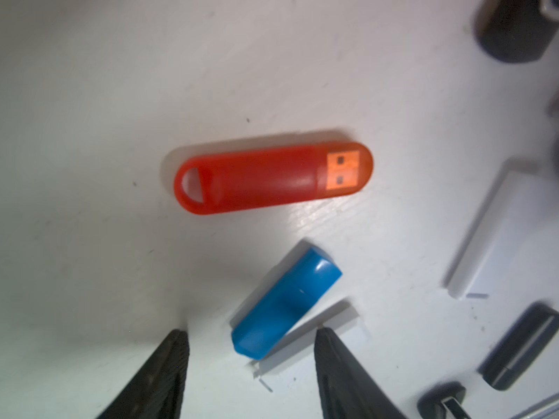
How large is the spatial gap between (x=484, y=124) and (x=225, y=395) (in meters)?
0.154

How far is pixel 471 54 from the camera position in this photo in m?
0.079

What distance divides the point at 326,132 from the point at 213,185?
40mm

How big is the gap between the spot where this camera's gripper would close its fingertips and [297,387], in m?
0.053

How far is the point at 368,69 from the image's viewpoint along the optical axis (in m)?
0.073

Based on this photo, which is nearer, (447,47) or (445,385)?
(447,47)

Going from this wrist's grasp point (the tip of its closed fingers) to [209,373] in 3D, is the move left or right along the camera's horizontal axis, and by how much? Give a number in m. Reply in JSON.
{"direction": "left", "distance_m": 0.023}

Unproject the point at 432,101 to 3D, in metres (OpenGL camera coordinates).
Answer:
(0.049, 0.033, -0.082)

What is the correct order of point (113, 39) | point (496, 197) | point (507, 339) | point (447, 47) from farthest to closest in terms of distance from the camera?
point (507, 339) → point (496, 197) → point (447, 47) → point (113, 39)

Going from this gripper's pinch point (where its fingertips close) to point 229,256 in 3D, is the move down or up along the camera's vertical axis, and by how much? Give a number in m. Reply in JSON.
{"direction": "up", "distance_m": 0.033}

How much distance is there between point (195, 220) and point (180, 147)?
0.024 meters

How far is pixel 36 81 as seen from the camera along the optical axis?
0.181 feet

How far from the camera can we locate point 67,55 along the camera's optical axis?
5.5 cm

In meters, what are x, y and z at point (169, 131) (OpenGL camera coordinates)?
(-0.033, 0.022, -0.067)

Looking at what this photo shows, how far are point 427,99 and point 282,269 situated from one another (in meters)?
0.075

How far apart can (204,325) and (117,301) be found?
35 millimetres

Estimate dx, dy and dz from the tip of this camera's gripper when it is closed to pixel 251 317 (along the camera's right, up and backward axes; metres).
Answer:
(-0.002, 0.007, -0.003)

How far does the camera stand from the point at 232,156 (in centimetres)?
6.9

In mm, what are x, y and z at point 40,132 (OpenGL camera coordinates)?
(-68, 20, -59)

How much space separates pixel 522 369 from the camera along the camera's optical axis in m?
0.150

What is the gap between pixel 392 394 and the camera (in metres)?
0.146

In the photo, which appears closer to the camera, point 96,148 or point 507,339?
point 96,148

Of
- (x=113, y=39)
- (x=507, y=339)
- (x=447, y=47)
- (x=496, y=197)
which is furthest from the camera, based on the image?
(x=507, y=339)

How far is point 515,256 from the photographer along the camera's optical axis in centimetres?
12.3

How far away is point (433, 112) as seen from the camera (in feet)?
0.273

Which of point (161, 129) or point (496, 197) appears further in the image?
point (496, 197)
